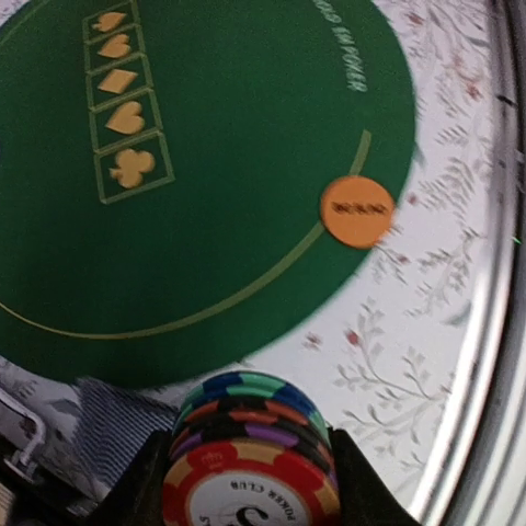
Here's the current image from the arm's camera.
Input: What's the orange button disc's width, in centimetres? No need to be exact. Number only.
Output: 5
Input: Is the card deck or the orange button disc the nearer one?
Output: card deck
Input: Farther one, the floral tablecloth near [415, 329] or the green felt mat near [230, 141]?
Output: green felt mat
